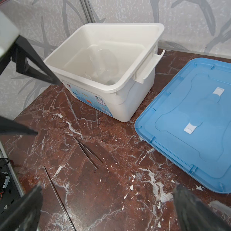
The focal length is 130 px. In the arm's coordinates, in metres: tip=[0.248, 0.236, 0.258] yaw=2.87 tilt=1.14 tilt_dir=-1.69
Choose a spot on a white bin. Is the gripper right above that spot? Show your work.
White bin: pixel (126, 108)
Going straight down, the gripper lands at: (141, 211)
Gap right in the picture: about 0.003 m
Gap up in the picture: about 0.214 m
Picture right, in the arm's axes = (cos(yaw), sin(yaw)) = (cos(2.87), sin(2.87)) = (-0.963, 0.268)
Picture up, in the arm's axes = (-sin(yaw), cos(yaw)) = (-0.268, -0.963)
Move = gap right * picture right + gap up * picture up = 0.003 * (-0.963, 0.268) + 0.214 * (-0.268, -0.963) = (-0.060, -0.205) m
Goal = tip + move = (0.248, 0.236) + (-0.060, -0.205) = (0.188, 0.031) m
Length of the move = sqrt((-0.060)^2 + (-0.205)^2) = 0.214 m
Lined up (within 0.02 m)? 0.214 >= 0.02, so no
